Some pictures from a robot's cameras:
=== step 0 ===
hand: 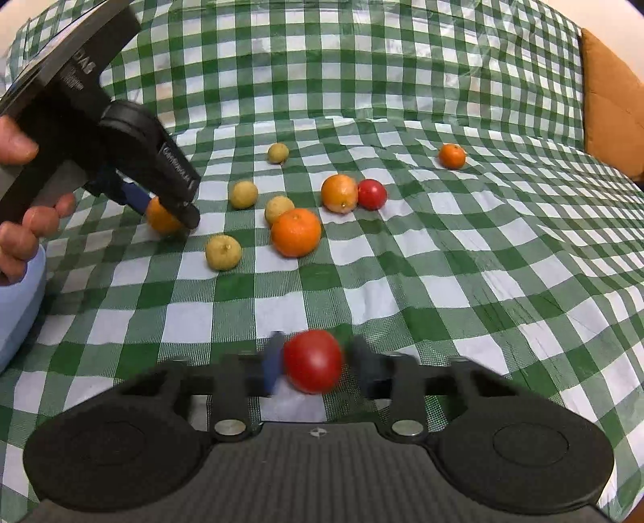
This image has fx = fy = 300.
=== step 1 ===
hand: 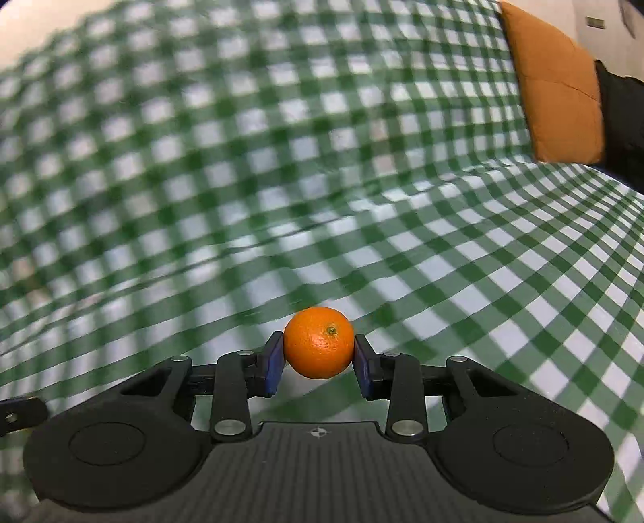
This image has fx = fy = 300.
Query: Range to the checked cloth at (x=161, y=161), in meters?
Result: 0.340
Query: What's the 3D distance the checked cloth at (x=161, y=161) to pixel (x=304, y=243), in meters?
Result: 0.221
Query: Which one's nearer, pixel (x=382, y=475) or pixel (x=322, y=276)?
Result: pixel (x=382, y=475)
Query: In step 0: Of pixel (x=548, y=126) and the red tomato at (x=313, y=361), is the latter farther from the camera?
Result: no
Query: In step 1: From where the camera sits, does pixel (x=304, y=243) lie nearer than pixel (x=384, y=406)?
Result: no
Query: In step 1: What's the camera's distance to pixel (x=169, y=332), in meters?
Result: 0.283
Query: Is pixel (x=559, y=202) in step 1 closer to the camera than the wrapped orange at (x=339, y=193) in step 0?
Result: no
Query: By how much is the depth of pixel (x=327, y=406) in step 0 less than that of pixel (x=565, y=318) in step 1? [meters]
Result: 0.091
